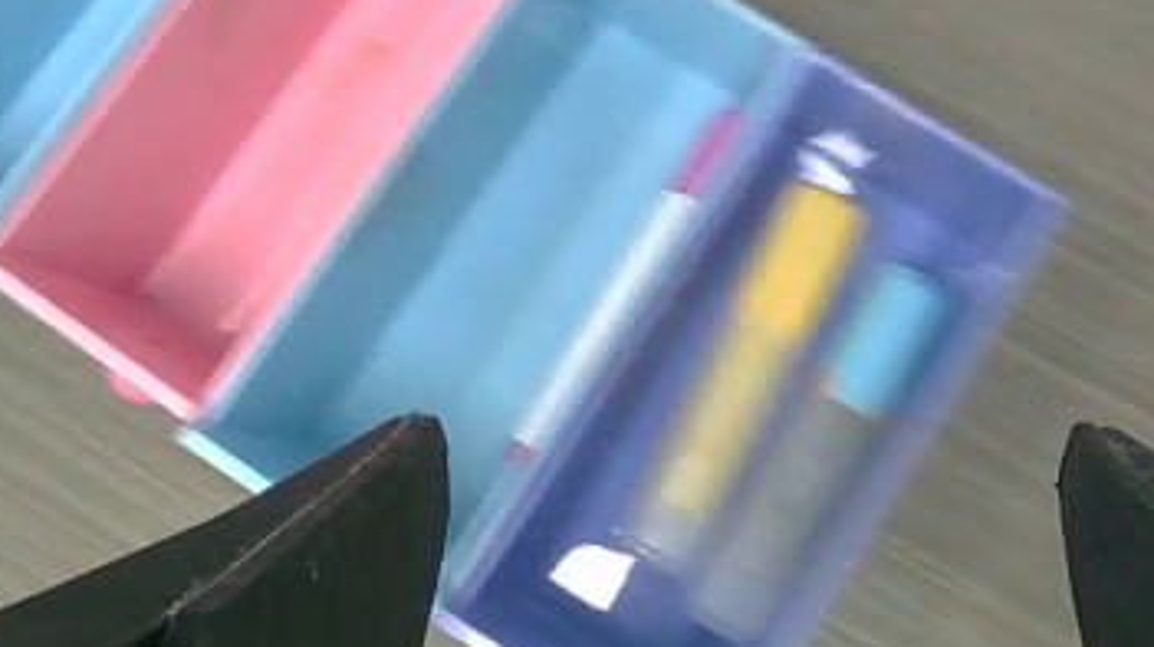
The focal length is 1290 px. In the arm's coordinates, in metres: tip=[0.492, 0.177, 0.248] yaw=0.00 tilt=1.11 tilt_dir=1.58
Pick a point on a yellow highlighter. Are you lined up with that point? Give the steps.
Yellow highlighter: at (790, 280)
Spot straight below the gripper: (769, 540)
Offset right in the image ≈ 0.006 m
Offset up in the image ≈ 0.073 m
Image right, in the arm's axes = (cos(yaw), sin(yaw)) = (cos(0.00), sin(0.00)) = (1.000, 0.000)
Image up, in the arm's axes = (-sin(yaw), cos(yaw)) = (0.000, 1.000)
Move = offset right × image right + offset up × image up = 0.006 × (1.000, 0.000) + 0.073 × (0.000, 1.000) = (0.006, 0.073) m
New position = tip + move = (0.492, 0.177) + (0.006, 0.073) = (0.498, 0.250) m
Distance to move = √(0.006² + 0.073²) = 0.073 m
Lined up (within 0.02 m)? 0.073 ≥ 0.02, so no
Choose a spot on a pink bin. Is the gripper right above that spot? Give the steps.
Pink bin: at (179, 218)
Spot straight below the gripper: (769, 540)
Offset right in the image ≈ -0.178 m
Offset up in the image ≈ 0.094 m
Image right, in the arm's axes = (cos(yaw), sin(yaw)) = (cos(0.00), sin(0.00)) = (1.000, 0.000)
Image up, in the arm's axes = (-sin(yaw), cos(yaw)) = (0.000, 1.000)
Move = offset right × image right + offset up × image up = -0.178 × (1.000, 0.000) + 0.094 × (0.000, 1.000) = (-0.178, 0.094) m
New position = tip + move = (0.492, 0.177) + (-0.178, 0.094) = (0.314, 0.271) m
Distance to move = √((-0.178)² + 0.094²) = 0.201 m
Lined up (within 0.02 m)? 0.201 ≥ 0.02, so no
